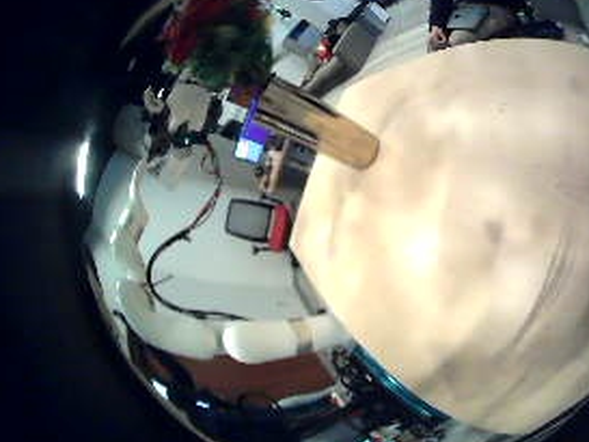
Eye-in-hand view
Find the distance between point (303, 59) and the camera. 291.8 centimetres
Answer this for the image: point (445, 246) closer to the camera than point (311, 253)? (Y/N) Y
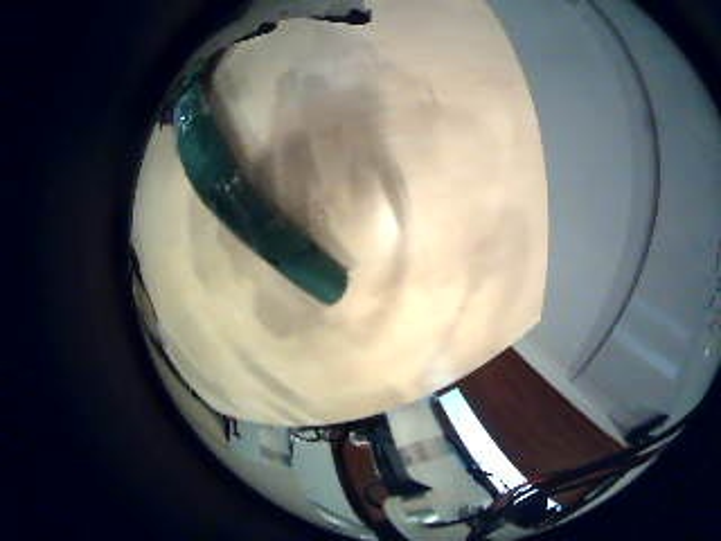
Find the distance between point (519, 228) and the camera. 19.8 centimetres
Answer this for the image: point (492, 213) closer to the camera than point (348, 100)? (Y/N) N
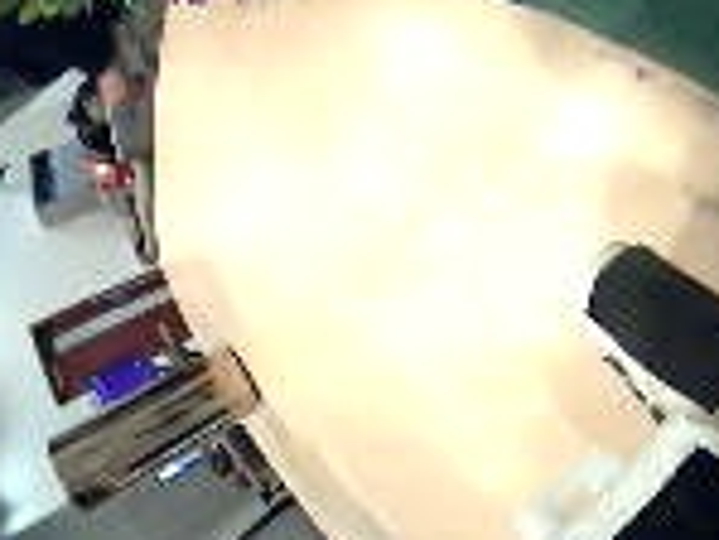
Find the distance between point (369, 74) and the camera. 13.2 centimetres
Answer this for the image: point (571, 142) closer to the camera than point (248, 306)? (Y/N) Y
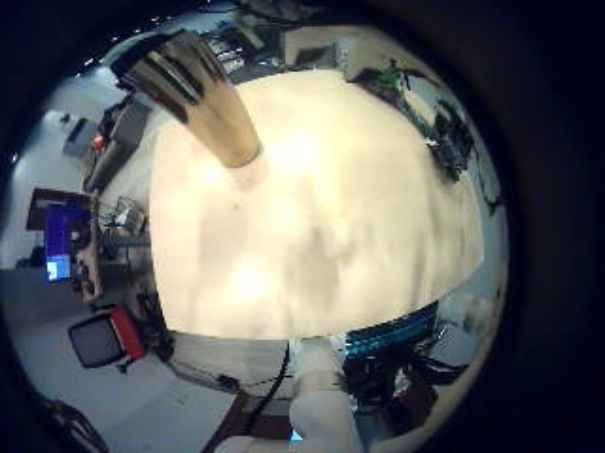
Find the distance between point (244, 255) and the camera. 28.9 centimetres
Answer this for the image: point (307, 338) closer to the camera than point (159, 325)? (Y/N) Y
